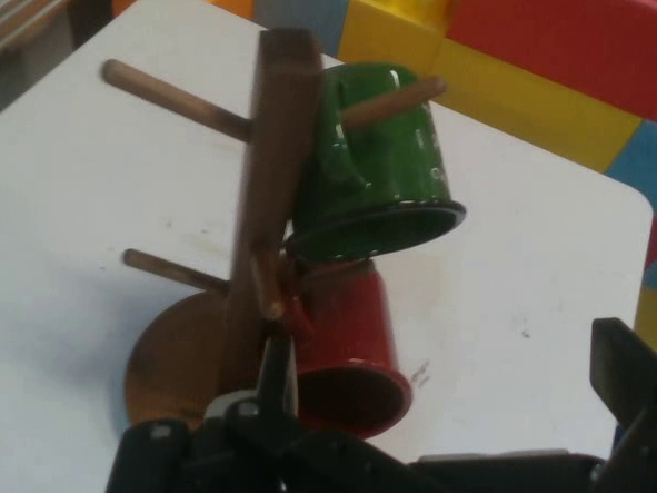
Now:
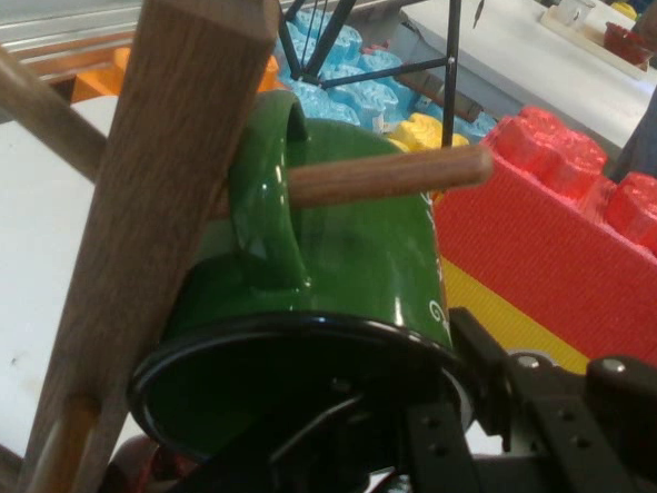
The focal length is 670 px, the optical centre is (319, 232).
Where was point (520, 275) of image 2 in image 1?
[542, 49]
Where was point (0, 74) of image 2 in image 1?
[196, 111]
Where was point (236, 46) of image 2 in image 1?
[306, 80]
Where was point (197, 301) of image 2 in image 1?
[310, 189]
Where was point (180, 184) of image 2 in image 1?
[291, 139]
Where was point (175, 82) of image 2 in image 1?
[281, 100]
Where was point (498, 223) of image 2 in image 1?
[514, 6]
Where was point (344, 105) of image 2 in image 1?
out of view
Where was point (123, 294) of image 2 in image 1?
[273, 193]
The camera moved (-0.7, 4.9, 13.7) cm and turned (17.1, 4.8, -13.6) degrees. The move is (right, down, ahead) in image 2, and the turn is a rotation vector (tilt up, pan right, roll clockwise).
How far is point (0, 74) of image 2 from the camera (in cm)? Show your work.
Match in image 1: (196, 111)
Lens distortion: small
Without the rotation = (196, 111) rotated by (-17.1, -4.8, 13.6) degrees = (148, 278)
Disparity in y = 278 - 74 = 204 px
Pixels from centre = 278 - 232 = 46 px
Depth = (focal length * move down - pixels from centre * move ahead) / disparity = (670 * 4.9 - 46 * 13.7) / 204 = (3283 - 630.2) / 204 = 2652.8 / 204 = 13.0 cm
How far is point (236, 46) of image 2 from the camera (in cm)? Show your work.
Match in image 1: (306, 80)
Lens distortion: small
Without the rotation = (306, 80) rotated by (-17.1, -4.8, 13.6) degrees = (263, 275)
Disparity in y = 275 - 46 = 229 px
Pixels from centre = 275 - 232 = 43 px
Depth = (focal length * move down - pixels from centre * move ahead) / disparity = (670 * 4.9 - 43 * 13.7) / 229 = (3283 - 589.1) / 229 = 2693.9 / 229 = 11.8 cm
